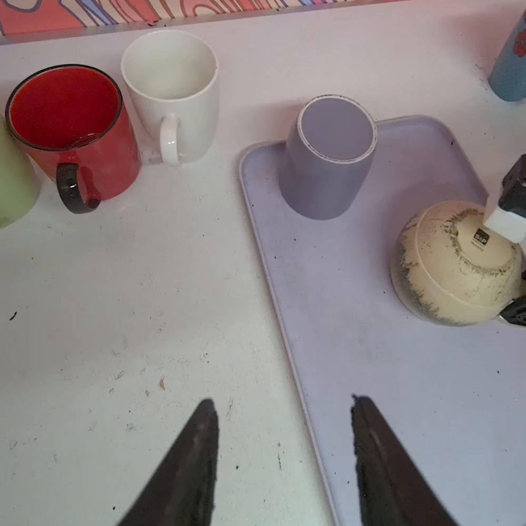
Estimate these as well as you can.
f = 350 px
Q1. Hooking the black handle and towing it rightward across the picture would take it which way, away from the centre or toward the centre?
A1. Toward the centre

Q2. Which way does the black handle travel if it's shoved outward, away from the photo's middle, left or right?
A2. Left

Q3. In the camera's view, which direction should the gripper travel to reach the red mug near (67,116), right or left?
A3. Left

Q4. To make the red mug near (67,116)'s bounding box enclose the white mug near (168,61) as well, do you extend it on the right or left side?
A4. Right

